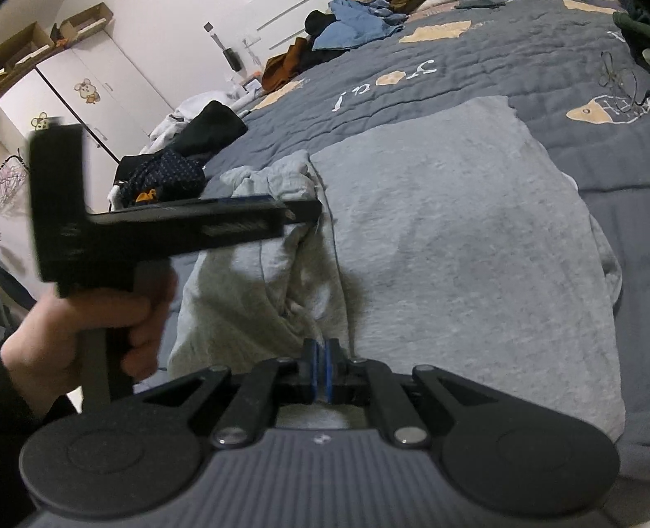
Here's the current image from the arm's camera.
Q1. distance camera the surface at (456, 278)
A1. 157 millimeters

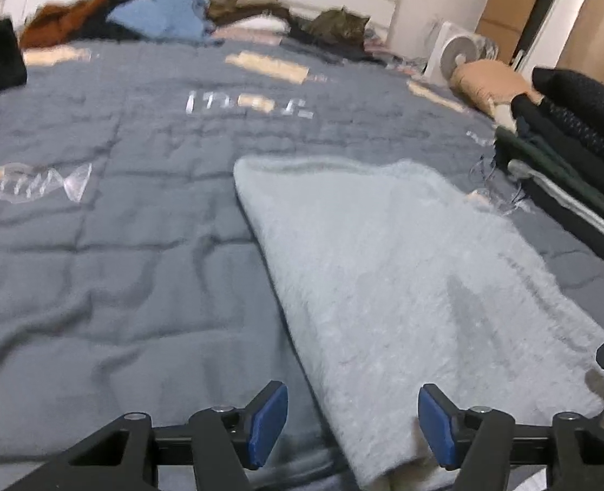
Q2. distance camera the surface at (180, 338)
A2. 214 millimeters

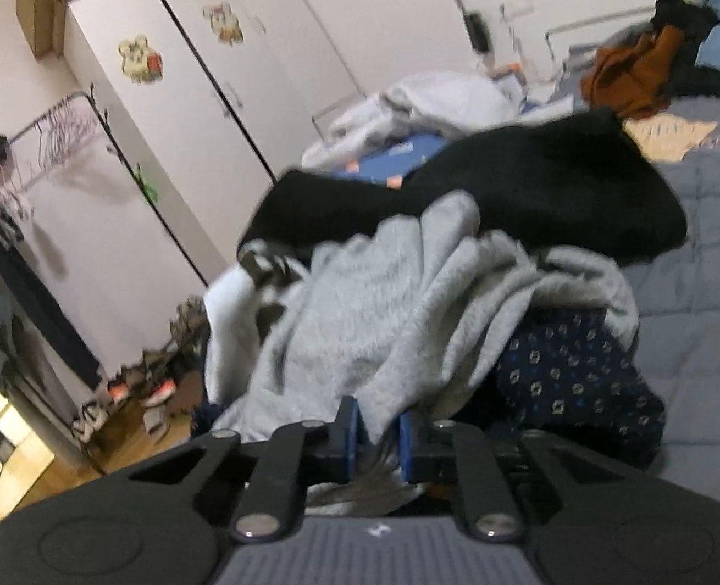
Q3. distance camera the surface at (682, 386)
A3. 183 millimeters

